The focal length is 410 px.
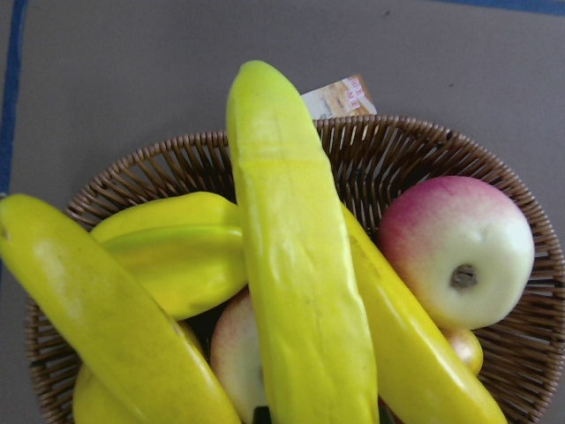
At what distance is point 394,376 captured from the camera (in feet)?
0.594

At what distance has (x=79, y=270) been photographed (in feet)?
0.551

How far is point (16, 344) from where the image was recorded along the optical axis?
0.274 metres

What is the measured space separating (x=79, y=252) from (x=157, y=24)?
0.174 metres

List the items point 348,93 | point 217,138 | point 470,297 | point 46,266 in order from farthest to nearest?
point 348,93 > point 217,138 > point 470,297 > point 46,266

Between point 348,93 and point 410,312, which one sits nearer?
point 410,312

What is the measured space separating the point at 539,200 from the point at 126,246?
0.875 ft

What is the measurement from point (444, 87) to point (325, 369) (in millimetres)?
221

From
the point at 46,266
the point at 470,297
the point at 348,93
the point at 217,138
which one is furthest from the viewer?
the point at 348,93

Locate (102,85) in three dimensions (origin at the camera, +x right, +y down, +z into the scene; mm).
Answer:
(-121, -84, 272)

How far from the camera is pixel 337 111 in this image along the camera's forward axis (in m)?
0.268

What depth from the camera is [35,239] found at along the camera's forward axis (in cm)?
16.9

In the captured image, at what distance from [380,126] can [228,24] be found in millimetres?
127

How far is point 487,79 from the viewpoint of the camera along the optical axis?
0.277m

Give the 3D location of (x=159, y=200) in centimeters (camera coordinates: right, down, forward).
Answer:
(-6.9, -0.5, 22.8)

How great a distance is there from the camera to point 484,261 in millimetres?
194

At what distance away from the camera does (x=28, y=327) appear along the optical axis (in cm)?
23.0

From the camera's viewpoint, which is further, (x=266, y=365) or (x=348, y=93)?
(x=348, y=93)

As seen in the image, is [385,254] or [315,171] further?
[385,254]

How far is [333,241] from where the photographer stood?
13.8 cm

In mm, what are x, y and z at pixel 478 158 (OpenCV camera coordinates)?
(113, -30, 236)

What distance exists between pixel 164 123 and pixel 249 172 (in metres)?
0.155

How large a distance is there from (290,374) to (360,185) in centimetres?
16.1
